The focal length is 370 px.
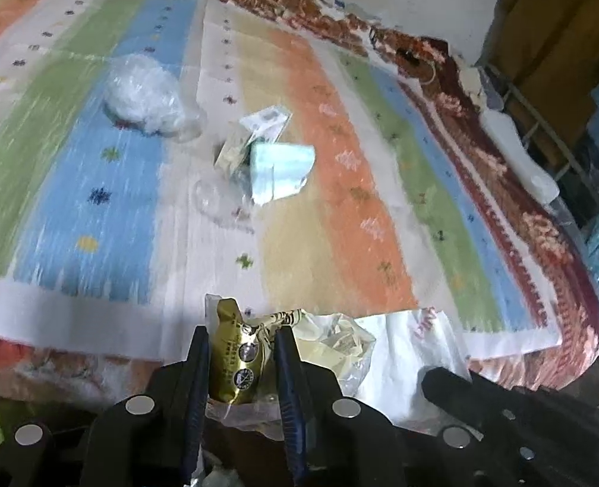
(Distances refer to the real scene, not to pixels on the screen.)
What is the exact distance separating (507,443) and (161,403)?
0.449ft

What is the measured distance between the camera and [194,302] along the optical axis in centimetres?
29.3

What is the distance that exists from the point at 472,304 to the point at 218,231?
1.230 feet

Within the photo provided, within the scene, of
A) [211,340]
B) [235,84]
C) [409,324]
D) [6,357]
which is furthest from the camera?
[235,84]

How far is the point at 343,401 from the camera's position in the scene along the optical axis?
0.08 m

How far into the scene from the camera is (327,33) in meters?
0.96

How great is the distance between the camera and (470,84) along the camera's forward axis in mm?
1161

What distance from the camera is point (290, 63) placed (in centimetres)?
70.2

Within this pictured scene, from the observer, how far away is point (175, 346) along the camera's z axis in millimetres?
269

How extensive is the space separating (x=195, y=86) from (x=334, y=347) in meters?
0.49

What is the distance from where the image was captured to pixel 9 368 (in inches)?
8.49

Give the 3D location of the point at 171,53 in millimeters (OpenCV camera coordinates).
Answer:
(-205, -325, 531)

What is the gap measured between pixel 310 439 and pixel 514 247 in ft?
2.48

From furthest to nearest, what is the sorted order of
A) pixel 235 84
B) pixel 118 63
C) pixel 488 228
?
pixel 488 228 > pixel 235 84 > pixel 118 63

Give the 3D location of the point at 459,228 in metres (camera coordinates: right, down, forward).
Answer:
(0.282, -0.028, 0.599)

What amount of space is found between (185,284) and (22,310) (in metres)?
0.14

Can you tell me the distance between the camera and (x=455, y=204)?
0.65 metres

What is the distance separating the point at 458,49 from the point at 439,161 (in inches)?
34.62

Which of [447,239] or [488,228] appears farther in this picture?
[488,228]

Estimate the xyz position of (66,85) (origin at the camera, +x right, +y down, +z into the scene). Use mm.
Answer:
(-300, -215, 380)

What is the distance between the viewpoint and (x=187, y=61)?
1.746ft

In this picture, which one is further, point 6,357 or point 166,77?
point 166,77

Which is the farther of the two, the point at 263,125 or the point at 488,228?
the point at 488,228
